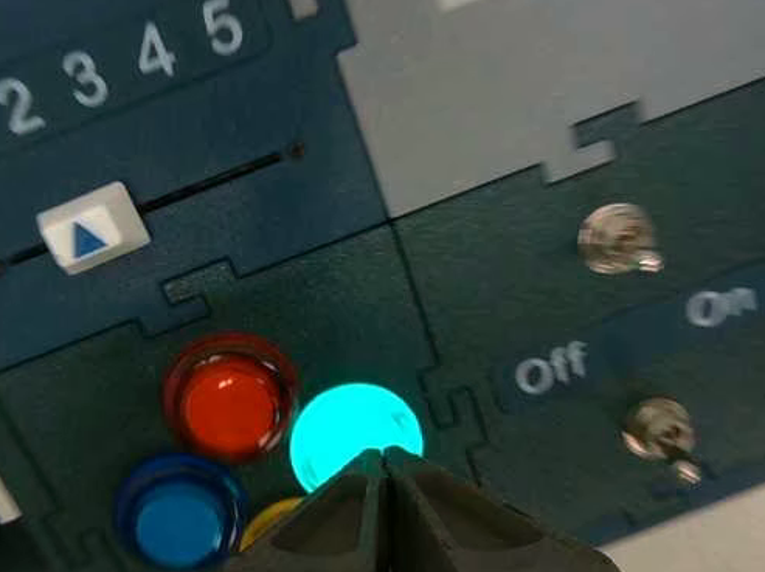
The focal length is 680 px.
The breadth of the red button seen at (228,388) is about 3 centimetres.
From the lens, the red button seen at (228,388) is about 15 centimetres away.
